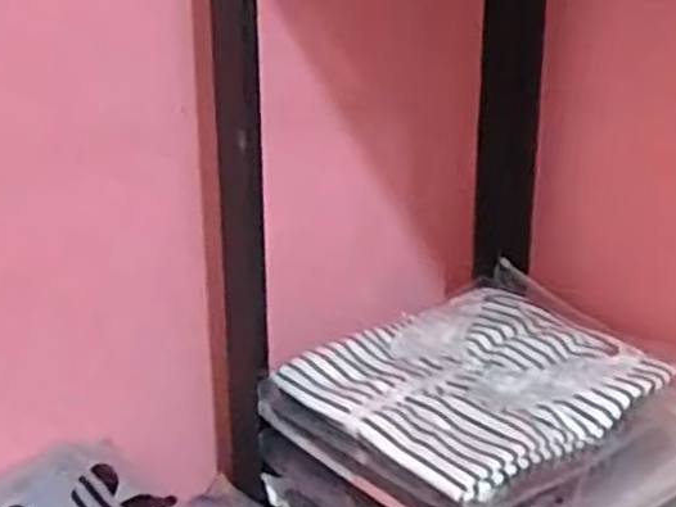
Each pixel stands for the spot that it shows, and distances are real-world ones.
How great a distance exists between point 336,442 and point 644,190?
46.5 cm

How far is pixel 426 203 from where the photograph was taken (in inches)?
42.55

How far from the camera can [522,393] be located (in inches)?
32.35

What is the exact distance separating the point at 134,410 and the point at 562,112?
587 millimetres

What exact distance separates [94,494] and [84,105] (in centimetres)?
38.9

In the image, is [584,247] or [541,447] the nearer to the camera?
[541,447]

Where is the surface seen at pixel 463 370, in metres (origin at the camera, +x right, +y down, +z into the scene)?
(0.122, 0.114, 0.859)

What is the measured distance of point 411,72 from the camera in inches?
40.31

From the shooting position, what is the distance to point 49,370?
0.861m

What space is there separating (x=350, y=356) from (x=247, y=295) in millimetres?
126

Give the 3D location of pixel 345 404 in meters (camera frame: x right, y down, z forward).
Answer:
(0.006, 0.138, 0.793)

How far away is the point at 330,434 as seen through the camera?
79.4 centimetres

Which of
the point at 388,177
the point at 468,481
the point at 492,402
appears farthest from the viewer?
the point at 388,177

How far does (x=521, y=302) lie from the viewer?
97.7 centimetres

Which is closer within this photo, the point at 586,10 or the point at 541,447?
the point at 541,447

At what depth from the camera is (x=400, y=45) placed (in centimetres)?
101.4

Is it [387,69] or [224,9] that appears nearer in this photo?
[224,9]

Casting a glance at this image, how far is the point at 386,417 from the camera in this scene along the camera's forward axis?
77.2 cm

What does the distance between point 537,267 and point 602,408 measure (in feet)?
0.874

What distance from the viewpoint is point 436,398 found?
0.803m

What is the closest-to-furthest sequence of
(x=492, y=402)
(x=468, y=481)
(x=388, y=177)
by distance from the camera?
(x=468, y=481), (x=492, y=402), (x=388, y=177)

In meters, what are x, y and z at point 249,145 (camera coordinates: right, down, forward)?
(-0.080, -0.098, 0.779)

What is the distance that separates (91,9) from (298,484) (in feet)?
1.702
